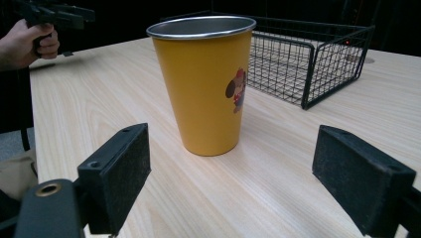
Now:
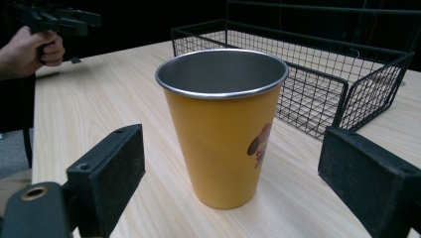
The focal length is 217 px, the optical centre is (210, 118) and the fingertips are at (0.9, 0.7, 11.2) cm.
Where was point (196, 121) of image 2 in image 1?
[181, 64]
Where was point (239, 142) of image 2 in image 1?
[218, 83]
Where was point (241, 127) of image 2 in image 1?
[219, 68]
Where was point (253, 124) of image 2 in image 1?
[229, 66]
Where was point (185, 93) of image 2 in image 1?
[171, 37]
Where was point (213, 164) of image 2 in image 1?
[198, 107]
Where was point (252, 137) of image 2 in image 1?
[229, 79]
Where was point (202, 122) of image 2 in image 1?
[186, 64]
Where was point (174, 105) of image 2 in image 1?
[161, 53]
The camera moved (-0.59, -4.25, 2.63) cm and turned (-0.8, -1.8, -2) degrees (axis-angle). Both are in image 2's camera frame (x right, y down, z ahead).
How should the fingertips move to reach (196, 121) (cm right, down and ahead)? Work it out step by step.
Match in image 1: (181, 64)
Lens distortion: small
Without the rotation = (181, 64) rotated by (0.8, 1.8, 2) degrees = (190, 60)
Shift in y = 60 - 121 = -61 px
Pixels from centre = 60 - 118 = -58 px
Depth = (focal length × move down - pixels from centre × move ahead) / shift = (217 × (-4.25) - (-58) × 2.63) / (-61) = (-922.25 - (-152.54)) / (-61) = -769.71 / (-61) = 12.6 cm
Right of the camera = (x - centre x) × depth / focal length = (196 - 210) × 12.6 / 217 = -0.8 cm
Down from the camera = (y - centre y) × depth / focal length = (121 - 118) × 12.6 / 217 = 0.2 cm
Offset = (right, down, depth) - fingertips = (-0.8, 0.2, 12.6) - (0.9, 0.7, 11.2) = (-1.7, -0.5, 1.4) cm
Between the fingers? maybe
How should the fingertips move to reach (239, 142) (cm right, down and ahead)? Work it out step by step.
Match in image 1: (218, 83)
Lens distortion: small
Without the rotation = (218, 83) rotated by (0.8, 1.8, 2) degrees = (226, 80)
Shift in y = 80 - 142 = -62 px
Pixels from centre = 80 - 118 = -38 px
Depth = (focal length × move down - pixels from centre × move ahead) / shift = (217 × (-4.25) - (-38) × 2.63) / (-62) = (-922.25 - (-99.94)) / (-62) = -822.31 / (-62) = 13.3 cm
Right of the camera = (x - centre x) × depth / focal length = (239 - 210) × 13.3 / 217 = 1.8 cm
Down from the camera = (y - centre y) × depth / focal length = (142 - 118) × 13.3 / 217 = 1.5 cm
Offset = (right, down, depth) - fingertips = (1.8, 1.5, 13.3) - (0.9, 0.7, 11.2) = (0.9, 0.8, 2.1) cm
Between the fingers? no
